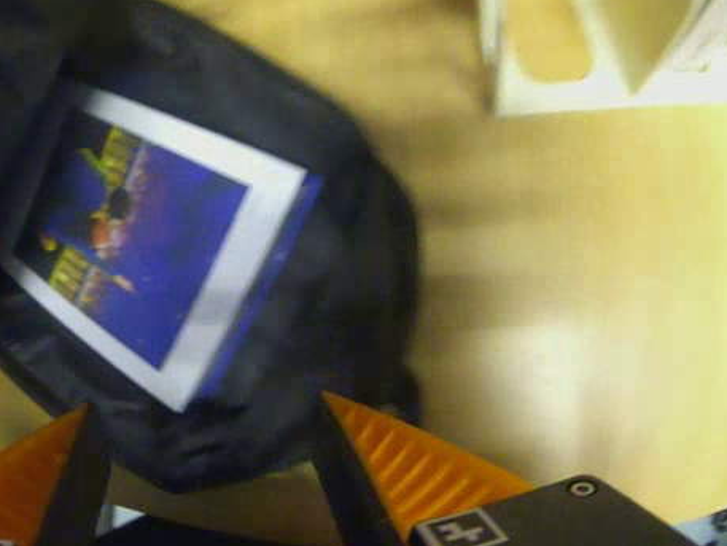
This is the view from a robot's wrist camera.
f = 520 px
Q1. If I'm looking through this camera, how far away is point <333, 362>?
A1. 0.276 meters

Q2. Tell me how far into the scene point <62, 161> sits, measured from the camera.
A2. 0.291 meters

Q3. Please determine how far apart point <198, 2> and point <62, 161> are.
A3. 0.177 meters

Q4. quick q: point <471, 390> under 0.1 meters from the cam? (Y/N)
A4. N

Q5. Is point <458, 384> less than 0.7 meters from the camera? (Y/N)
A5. Y

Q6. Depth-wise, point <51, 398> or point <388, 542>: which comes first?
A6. point <388, 542>

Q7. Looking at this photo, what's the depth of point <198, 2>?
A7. 0.327 meters

